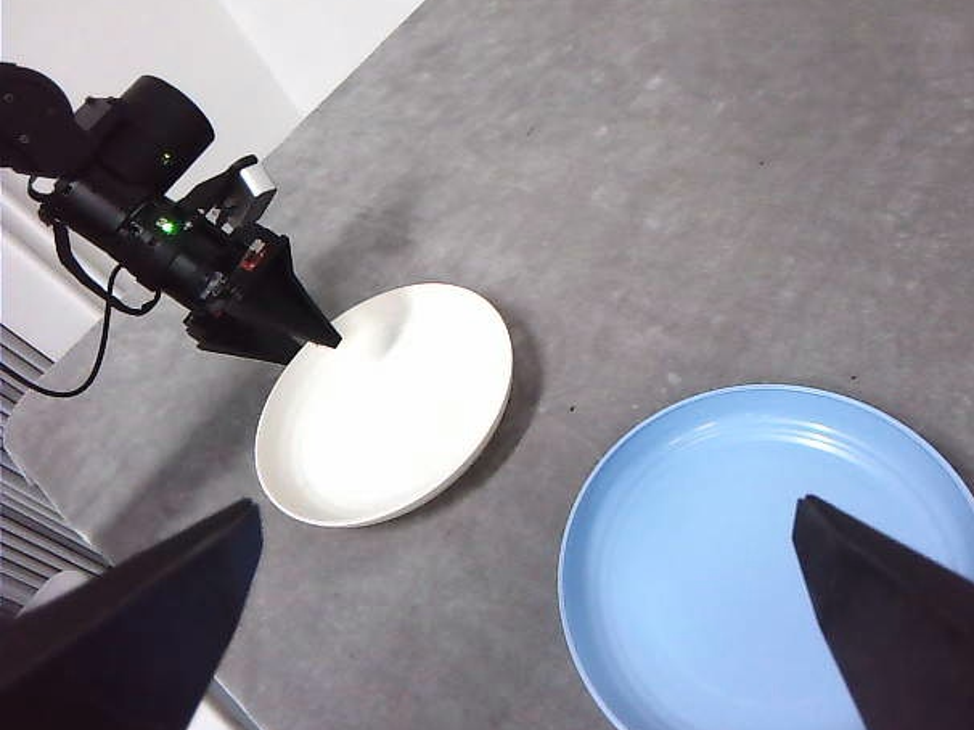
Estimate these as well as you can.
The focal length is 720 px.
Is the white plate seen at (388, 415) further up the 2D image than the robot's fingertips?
yes

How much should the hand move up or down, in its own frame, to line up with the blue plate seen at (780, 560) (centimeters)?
down 15.7 centimeters

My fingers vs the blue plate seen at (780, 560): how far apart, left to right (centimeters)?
right 12.5 centimeters

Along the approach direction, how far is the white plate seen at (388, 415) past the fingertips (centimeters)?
about 35.9 centimeters

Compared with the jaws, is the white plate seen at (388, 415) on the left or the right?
left

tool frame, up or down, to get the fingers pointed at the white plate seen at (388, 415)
down

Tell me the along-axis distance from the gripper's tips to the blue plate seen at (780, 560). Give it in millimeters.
about 194 millimeters

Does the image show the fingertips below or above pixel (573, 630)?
above

